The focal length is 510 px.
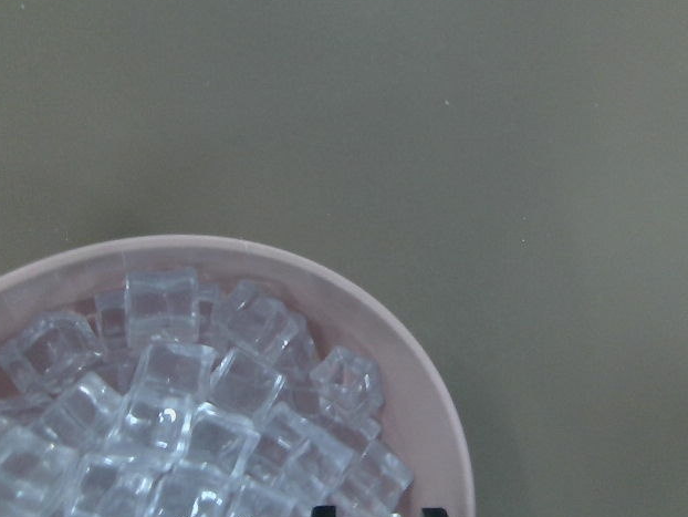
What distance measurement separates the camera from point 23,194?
0.718ft

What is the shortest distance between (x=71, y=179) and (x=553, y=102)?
271 millimetres

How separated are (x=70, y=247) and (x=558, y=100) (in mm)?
283

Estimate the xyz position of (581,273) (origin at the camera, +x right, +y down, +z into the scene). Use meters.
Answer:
(0.150, 0.010, 0.324)

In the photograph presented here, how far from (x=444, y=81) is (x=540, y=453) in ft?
0.754

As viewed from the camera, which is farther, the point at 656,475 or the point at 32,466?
the point at 656,475

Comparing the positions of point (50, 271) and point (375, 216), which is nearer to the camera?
point (50, 271)

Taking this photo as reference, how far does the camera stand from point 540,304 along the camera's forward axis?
1.030ft

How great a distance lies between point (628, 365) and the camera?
33.9cm

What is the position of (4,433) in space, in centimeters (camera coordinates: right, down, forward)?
(-11.0, 5.7, 16.5)

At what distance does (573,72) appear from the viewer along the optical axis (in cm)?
32.0

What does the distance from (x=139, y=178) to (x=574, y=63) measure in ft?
0.872

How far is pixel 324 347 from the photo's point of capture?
0.217 m

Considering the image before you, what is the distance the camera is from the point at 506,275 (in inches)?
12.00

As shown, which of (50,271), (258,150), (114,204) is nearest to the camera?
(50,271)

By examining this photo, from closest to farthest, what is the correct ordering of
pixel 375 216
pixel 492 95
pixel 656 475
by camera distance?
pixel 375 216
pixel 492 95
pixel 656 475

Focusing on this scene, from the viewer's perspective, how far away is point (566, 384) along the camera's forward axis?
0.322m

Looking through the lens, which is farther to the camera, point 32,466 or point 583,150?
point 583,150

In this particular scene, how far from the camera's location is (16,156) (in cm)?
21.8

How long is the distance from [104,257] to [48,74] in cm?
11.2

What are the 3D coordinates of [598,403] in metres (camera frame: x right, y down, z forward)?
(0.165, 0.094, 0.331)

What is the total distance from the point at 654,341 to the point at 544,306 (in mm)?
96

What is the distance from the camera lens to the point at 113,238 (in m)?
0.231
